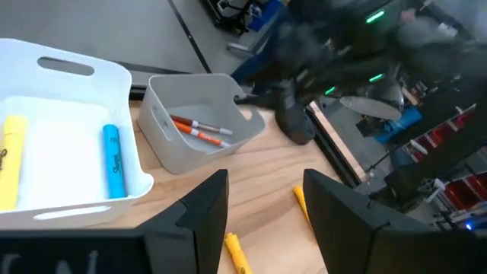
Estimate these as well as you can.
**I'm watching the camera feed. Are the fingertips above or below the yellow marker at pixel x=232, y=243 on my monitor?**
In the 2D image, the fingertips are above the yellow marker at pixel x=232, y=243.

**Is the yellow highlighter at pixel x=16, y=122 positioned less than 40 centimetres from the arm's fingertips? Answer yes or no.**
Yes.

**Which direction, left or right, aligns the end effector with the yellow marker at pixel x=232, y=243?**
Going by the photo, left.

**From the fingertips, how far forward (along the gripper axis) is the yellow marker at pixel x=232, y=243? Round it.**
Around 18 centimetres to go.

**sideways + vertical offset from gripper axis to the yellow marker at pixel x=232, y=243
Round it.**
It's 3 centimetres left and 21 centimetres down.

